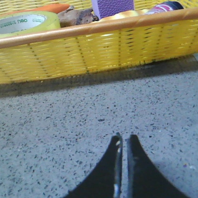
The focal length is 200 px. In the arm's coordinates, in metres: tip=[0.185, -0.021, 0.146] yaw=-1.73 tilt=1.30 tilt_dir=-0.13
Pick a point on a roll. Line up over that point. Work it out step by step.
Roll: at (21, 24)
Spot straight below the gripper: (130, 186)
Error right in the picture ≈ -0.146 m
Error up in the picture ≈ 0.243 m
Picture right, in the arm's axes = (cos(yaw), sin(yaw)) = (cos(-1.73), sin(-1.73)) = (-0.159, -0.987)
Picture up, in the arm's axes = (-sin(yaw), cos(yaw)) = (0.987, -0.159)
Move = error right × picture right + error up × picture up = -0.146 × (-0.159, -0.987) + 0.243 × (0.987, -0.159) = (0.263, 0.105) m
Goal = tip + move = (0.185, -0.021) + (0.263, 0.105) = (0.448, 0.084) m
Distance to move = √(0.263² + 0.105²) = 0.283 m
Lined up before moving (within 0.02 m)? 0.283 ≥ 0.02, so no
